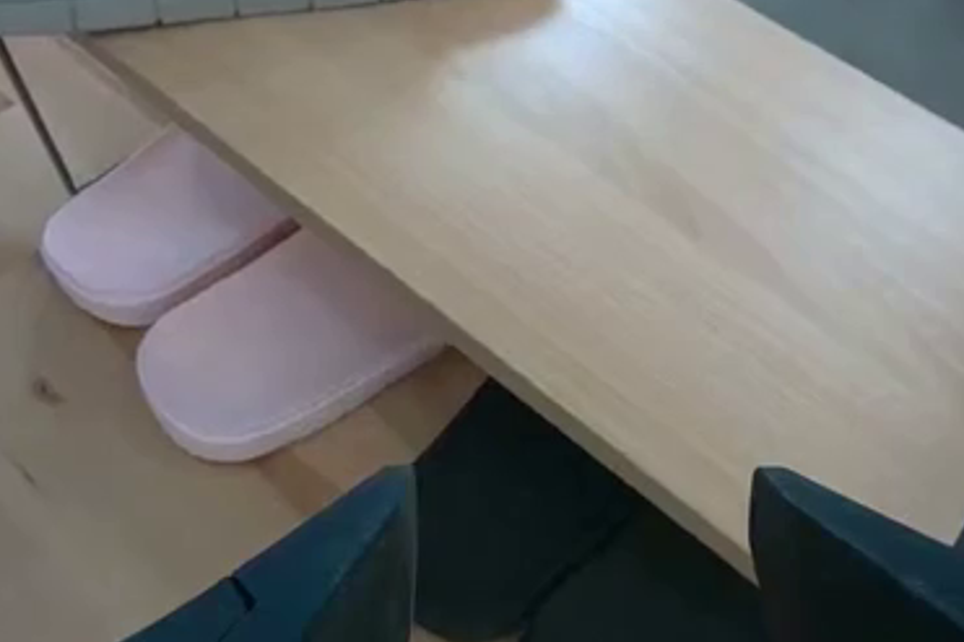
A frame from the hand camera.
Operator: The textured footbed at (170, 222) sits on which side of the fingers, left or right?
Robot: left
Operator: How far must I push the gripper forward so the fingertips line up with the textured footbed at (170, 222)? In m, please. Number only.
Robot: 0.308
